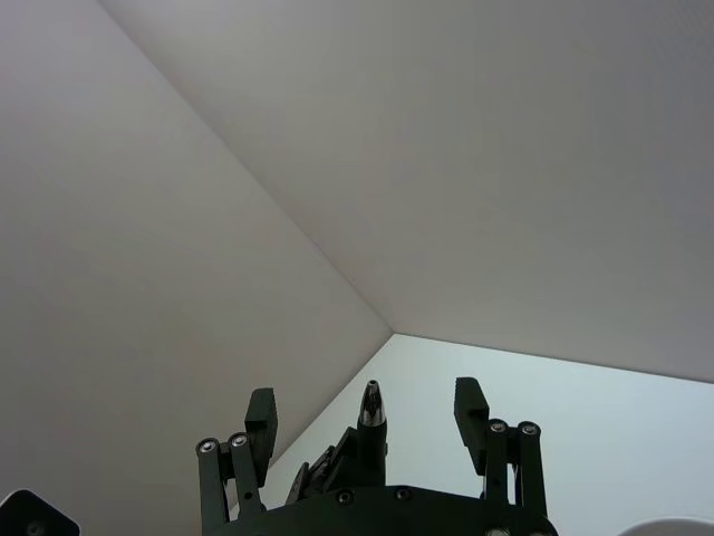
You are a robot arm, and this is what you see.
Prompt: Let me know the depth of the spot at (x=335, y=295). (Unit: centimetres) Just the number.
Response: 91.8

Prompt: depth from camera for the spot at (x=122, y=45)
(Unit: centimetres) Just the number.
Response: 82.2

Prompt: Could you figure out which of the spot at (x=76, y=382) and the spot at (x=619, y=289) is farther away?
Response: spot at (x=76, y=382)

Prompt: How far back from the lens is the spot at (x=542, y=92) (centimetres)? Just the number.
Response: 26.9

